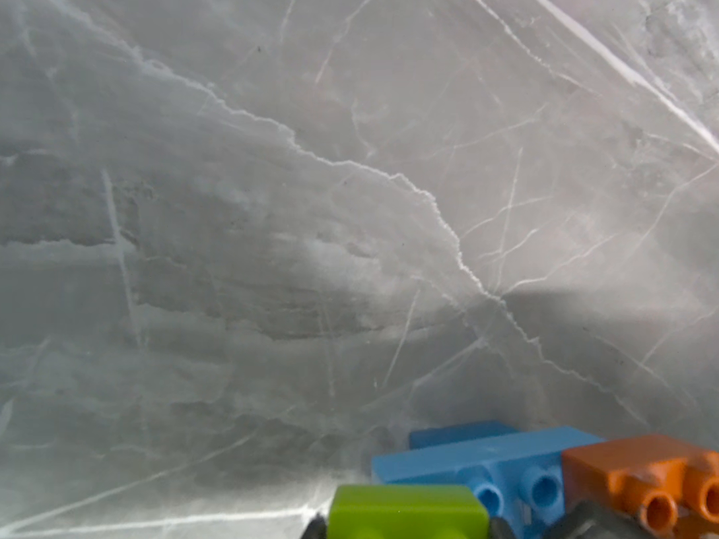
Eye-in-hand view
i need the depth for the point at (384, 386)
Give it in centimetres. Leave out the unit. 14.3
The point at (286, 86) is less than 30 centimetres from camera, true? Yes
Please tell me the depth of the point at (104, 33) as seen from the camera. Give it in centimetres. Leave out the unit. 14.7
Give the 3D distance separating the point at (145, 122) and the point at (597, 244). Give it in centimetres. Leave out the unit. 15.8
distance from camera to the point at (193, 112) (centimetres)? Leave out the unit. 14.7
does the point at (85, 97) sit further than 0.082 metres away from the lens Yes
